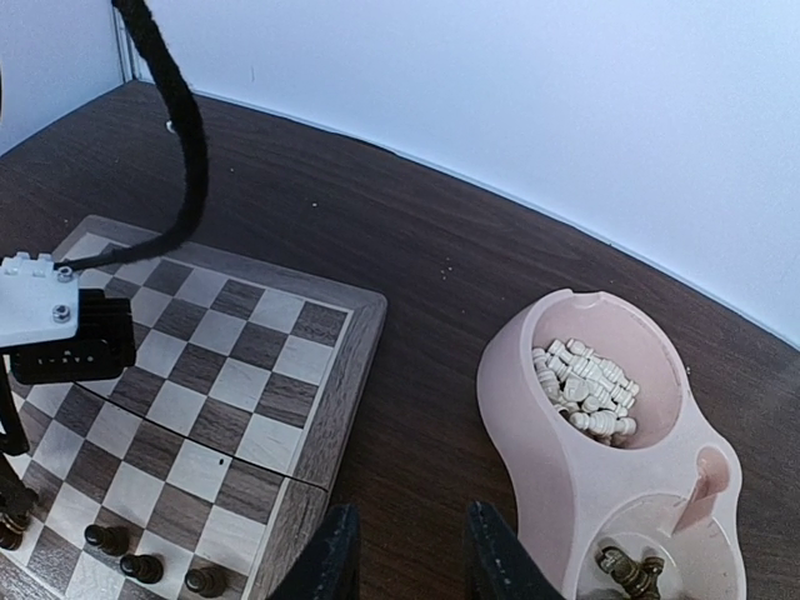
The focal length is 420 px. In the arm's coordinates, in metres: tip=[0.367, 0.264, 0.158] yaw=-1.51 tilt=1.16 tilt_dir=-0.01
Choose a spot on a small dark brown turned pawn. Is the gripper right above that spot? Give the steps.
Small dark brown turned pawn: at (206, 581)
Spot straight below the gripper: (376, 575)
Offset right in the picture ≈ -0.083 m
Offset up in the picture ≈ -0.016 m
Picture right, in the arm's axes = (cos(yaw), sin(yaw)) = (cos(-1.51), sin(-1.51)) = (0.061, -0.998)
Picture up, in the arm's axes = (-sin(yaw), cos(yaw)) = (0.998, 0.061)
Move = offset right × picture right + offset up × picture up = -0.083 × (0.061, -0.998) + (-0.016) × (0.998, 0.061) = (-0.021, 0.082) m
Goal = tip + move = (0.367, 0.264) + (-0.021, 0.082) = (0.346, 0.346) m
Distance to move = √((-0.021)² + 0.082²) = 0.085 m
Lined up (within 0.02 m)? 0.085 ≥ 0.02, so no
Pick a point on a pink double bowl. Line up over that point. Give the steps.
Pink double bowl: at (659, 494)
Spot straight below the gripper: (376, 575)
Offset right in the picture ≈ 0.160 m
Offset up in the picture ≈ 0.026 m
Picture right, in the arm's axes = (cos(yaw), sin(yaw)) = (cos(-1.51), sin(-1.51)) = (0.061, -0.998)
Picture up, in the arm's axes = (-sin(yaw), cos(yaw)) = (0.998, 0.061)
Move = offset right × picture right + offset up × picture up = 0.160 × (0.061, -0.998) + 0.026 × (0.998, 0.061) = (0.036, -0.158) m
Goal = tip + move = (0.367, 0.264) + (0.036, -0.158) = (0.403, 0.106) m
Distance to move = √(0.036² + (-0.158)²) = 0.162 m
Lined up before moving (within 0.02 m)? 0.162 ≥ 0.02, so no
